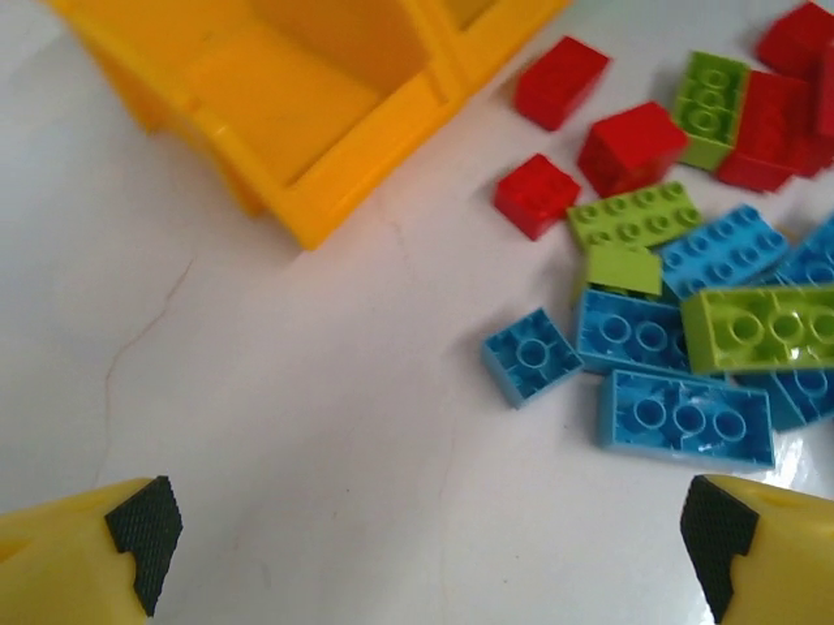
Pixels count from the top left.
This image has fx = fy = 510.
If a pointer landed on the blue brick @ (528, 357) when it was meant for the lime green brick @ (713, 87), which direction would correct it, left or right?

right

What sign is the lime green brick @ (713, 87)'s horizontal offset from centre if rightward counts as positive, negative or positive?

positive

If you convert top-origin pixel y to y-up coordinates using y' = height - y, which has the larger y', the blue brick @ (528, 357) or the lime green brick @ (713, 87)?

the lime green brick

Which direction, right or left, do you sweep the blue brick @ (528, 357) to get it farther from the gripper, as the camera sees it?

right

